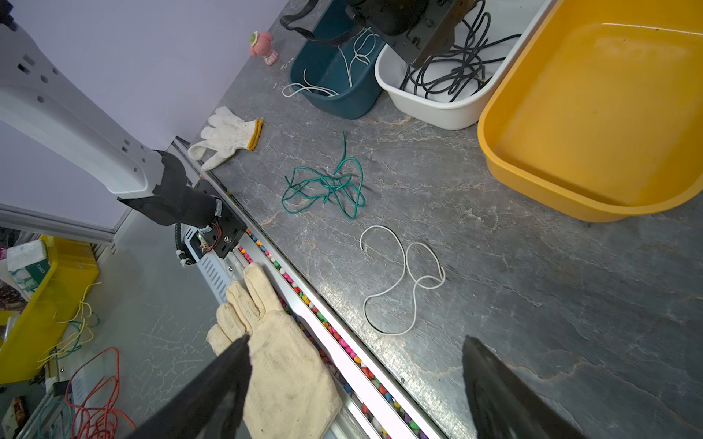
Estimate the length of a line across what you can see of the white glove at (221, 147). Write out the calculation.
Real span ≈ 13.1 cm
Endpoints: (207, 170), (240, 118)
Span in pixels = √((240 - 207)² + (170 - 118)²) = 62 px
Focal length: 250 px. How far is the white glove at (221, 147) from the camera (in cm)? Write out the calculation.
Depth = focal length · real span / span in pixels = 250 · 13.1 / 62 = 52.8 cm
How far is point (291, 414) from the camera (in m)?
0.302
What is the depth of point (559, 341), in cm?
22.9
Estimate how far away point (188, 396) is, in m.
0.069
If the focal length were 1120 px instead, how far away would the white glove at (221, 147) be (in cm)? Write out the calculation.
Depth = focal length · real span / span in pixels = 1120 · 13.1 / 62 = 236.6 cm
